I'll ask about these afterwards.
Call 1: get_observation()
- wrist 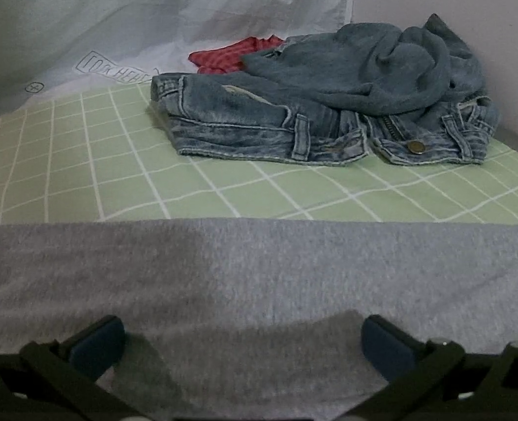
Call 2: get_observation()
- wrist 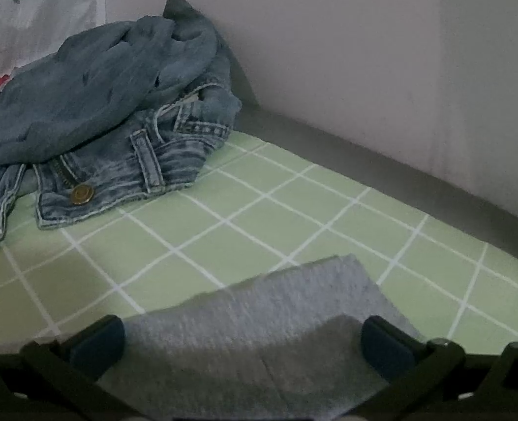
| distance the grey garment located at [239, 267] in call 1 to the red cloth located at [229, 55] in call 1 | 39.1 centimetres |
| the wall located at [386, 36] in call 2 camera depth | 25.5 centimetres |
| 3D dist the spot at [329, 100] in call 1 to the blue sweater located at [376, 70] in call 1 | 10.7 centimetres |
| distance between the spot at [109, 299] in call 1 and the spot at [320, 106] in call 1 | 24.6 centimetres |
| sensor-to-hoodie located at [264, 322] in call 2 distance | 14.5 centimetres |
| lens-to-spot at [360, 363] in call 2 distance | 13.1 centimetres |
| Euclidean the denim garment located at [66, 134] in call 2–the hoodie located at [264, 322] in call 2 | 18.3 centimetres |
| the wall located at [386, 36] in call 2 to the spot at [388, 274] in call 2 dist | 18.7 centimetres |
